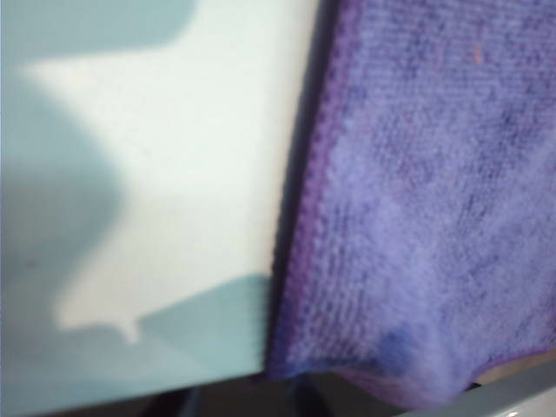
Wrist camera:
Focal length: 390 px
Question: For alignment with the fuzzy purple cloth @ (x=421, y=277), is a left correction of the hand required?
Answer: no

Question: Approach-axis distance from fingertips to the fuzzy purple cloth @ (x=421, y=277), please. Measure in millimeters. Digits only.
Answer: 16

